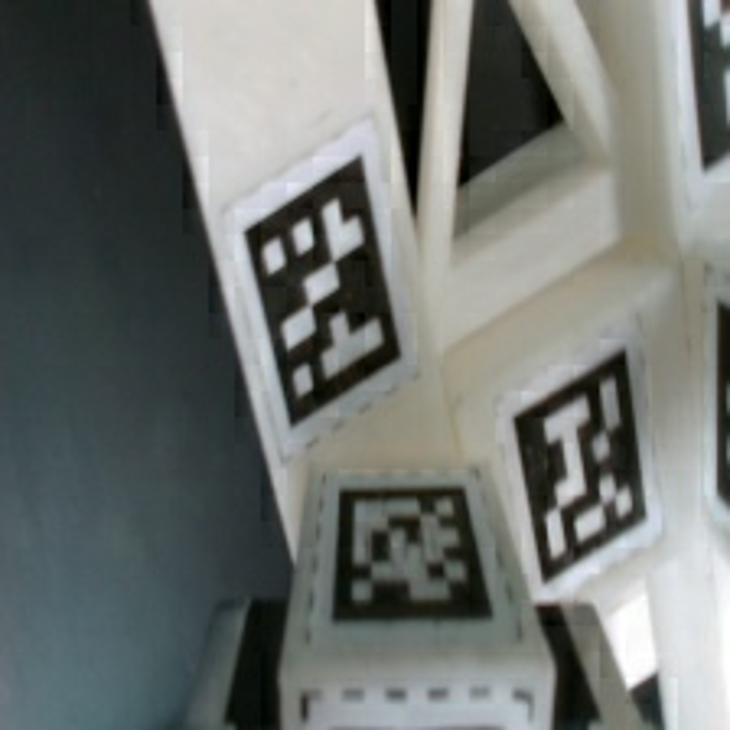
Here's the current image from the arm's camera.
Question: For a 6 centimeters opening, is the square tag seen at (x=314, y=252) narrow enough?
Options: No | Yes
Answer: Yes

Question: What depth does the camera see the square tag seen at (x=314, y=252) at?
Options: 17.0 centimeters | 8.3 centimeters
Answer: 8.3 centimeters

